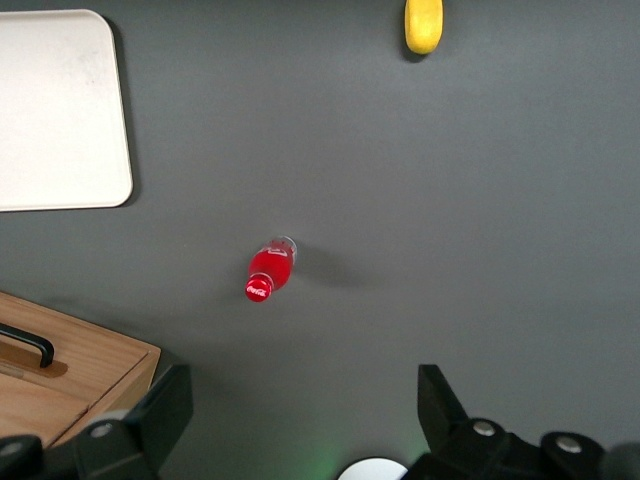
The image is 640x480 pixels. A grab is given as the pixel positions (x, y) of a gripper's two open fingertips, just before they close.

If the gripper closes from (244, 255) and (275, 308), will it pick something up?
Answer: Yes

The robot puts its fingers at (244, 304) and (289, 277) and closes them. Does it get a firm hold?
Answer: Yes

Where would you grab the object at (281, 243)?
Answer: [[234, 277], [289, 279]]

